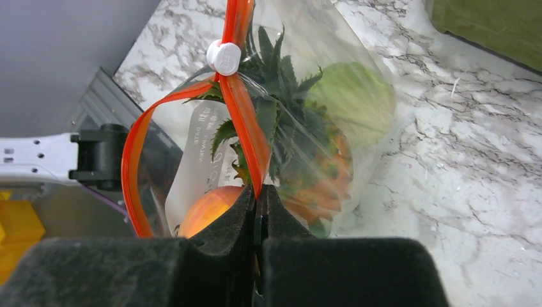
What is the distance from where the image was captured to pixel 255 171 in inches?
5.12

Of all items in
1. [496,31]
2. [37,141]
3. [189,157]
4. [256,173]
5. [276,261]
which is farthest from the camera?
[37,141]

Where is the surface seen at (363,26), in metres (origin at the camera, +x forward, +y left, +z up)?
(0.380, -0.126, 0.178)

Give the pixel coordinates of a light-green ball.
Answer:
[355, 96]

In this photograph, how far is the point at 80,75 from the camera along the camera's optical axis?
566 mm

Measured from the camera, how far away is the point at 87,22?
0.514 metres

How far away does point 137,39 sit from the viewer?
22.06 inches

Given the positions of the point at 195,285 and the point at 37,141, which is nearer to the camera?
the point at 195,285

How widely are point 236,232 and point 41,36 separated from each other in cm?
60.2

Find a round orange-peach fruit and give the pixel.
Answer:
[206, 210]

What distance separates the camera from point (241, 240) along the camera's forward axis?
0.078 metres

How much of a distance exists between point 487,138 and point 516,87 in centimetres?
6.3

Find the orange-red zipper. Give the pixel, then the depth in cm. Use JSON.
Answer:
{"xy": [246, 128], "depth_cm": 12.9}

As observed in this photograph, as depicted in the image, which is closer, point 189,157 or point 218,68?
point 218,68

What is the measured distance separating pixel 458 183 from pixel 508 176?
4.7 centimetres

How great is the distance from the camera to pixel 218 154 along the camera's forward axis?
0.622 feet

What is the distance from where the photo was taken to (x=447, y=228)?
311 mm

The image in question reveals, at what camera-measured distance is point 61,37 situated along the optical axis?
498 millimetres

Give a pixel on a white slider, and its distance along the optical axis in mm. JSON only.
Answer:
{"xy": [224, 56], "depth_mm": 130}

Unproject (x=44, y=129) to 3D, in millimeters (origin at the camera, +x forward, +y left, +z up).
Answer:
(583, 487, 55)

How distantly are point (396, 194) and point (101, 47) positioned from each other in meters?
0.609
